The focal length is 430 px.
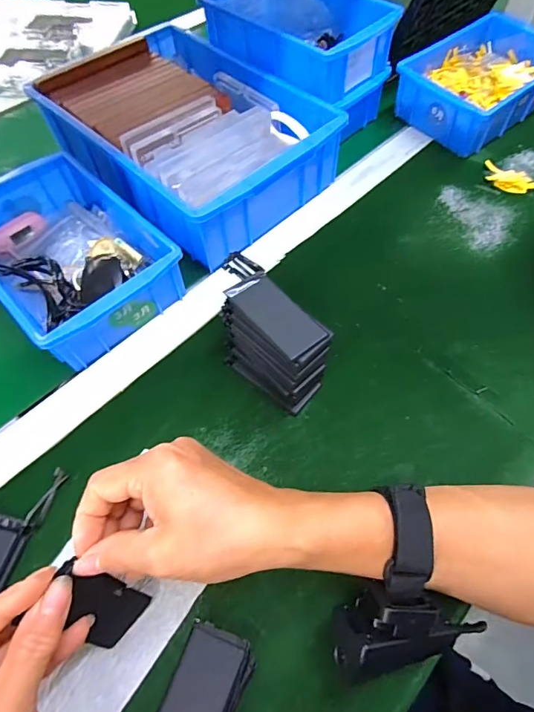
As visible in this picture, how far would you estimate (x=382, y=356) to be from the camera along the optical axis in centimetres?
37.6

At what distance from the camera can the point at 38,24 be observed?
2.154 ft

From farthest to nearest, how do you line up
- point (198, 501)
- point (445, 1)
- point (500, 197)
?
point (445, 1) > point (500, 197) > point (198, 501)

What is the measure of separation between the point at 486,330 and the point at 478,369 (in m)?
0.043

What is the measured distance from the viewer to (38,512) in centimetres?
32.5

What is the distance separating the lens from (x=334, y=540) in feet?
0.755

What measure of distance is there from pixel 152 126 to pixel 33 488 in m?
0.345

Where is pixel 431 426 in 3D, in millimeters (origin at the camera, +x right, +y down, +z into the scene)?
(134, 57, 341)

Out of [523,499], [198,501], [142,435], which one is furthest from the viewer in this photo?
[142,435]

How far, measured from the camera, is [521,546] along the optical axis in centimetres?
23.7

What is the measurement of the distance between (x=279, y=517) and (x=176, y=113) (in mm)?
404

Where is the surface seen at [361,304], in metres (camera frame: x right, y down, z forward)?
(0.092, -0.050, 0.404)

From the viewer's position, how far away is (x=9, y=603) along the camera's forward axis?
22.5 cm

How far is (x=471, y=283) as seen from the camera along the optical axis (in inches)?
16.15

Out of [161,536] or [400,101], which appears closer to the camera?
[161,536]

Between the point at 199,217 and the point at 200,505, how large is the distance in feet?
0.789

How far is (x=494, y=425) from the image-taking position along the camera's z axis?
0.337 meters

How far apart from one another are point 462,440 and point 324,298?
0.177m

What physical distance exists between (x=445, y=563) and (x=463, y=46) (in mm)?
636

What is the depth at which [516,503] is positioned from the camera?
0.836 feet

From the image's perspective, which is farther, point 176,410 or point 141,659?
point 176,410

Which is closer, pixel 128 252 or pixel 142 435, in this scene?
pixel 142 435

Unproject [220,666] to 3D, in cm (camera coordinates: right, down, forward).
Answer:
(-2.6, 18.5, 26.3)
